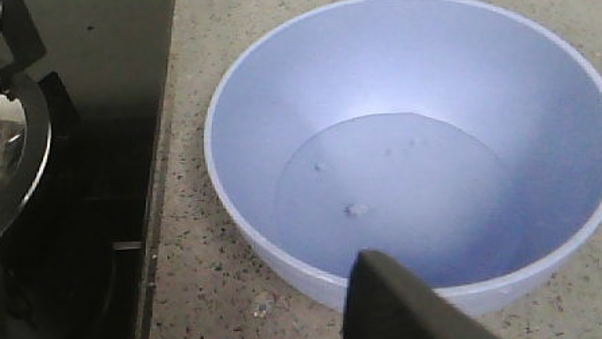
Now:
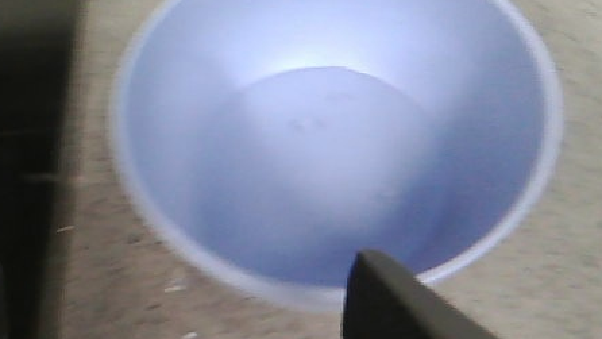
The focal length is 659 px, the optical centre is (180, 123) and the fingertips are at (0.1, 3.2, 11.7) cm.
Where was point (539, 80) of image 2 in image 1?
out of view
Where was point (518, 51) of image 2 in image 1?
[584, 93]
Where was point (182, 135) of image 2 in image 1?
[264, 171]
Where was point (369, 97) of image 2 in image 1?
[439, 140]
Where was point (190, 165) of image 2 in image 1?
[272, 198]
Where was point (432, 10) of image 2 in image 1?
[496, 55]
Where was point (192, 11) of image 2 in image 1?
[268, 60]
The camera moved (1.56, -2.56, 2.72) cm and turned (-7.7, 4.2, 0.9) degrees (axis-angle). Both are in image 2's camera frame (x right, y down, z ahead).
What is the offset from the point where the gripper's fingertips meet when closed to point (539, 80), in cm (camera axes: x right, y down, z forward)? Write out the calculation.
Match in image 1: out of view, so can't triangulate
Depth ≈ 22.1 cm
Right of the camera = (x − centre x) × depth / focal length = (539 − 180) × 22.1 / 659 = 12.0 cm
Down from the camera = (y − centre y) × depth / focal length = (80 − 123) × 22.1 / 659 = -1.4 cm
Offset = (right, down, depth) − fingertips = (12.0, -1.4, 22.1) − (0.1, 3.2, 11.7) = (11.9, -4.6, 10.4) cm
Between the fingers? no
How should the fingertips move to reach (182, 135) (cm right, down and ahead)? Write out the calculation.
Match in image 1: (264, 171)
Lens distortion: small
Corrected for the turn = (264, 171) rotated by (7.7, -4.2, -0.9) degrees = (215, 81)
Parallax in y = 81 − 135 = -54 px
Pixels from centre = 81 − 123 = -42 px
Depth = (focal length × move down − pixels from centre × move ahead) / parallax = (659 × (-2.56) − (-42) × 2.72) / (-54) = (-1687.04 − (-114.24)) / (-54) = -1572.8 / (-54) = 29.1 cm
Right of the camera = (x − centre x) × depth / focal length = (182 − 180) × 29.1 / 659 = 0.1 cm
Down from the camera = (y − centre y) × depth / focal length = (135 − 123) × 29.1 / 659 = 0.5 cm
Offset = (right, down, depth) − fingertips = (0.1, 0.5, 29.1) − (0.1, 3.2, 11.7) = (0.0, -2.7, 17.4) cm
Between the fingers? no
